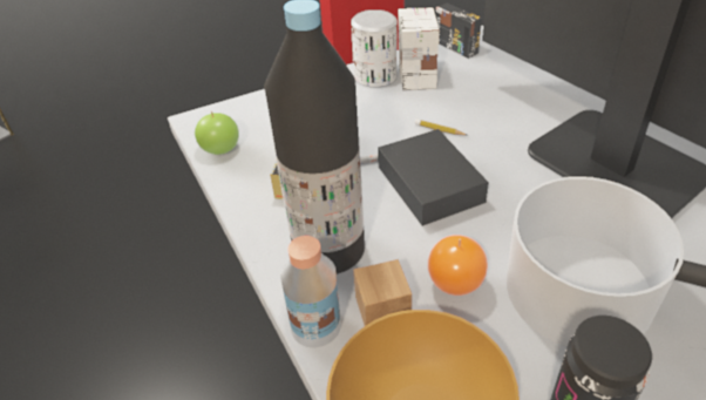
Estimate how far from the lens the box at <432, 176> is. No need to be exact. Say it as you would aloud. Twenty-nine inches
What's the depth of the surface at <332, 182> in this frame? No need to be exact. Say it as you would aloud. Twenty-three inches
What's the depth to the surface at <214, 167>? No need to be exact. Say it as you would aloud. Thirty-three inches
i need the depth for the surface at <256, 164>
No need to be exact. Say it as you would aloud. Thirty-three inches
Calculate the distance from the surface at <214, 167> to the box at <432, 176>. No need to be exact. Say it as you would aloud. Twelve inches
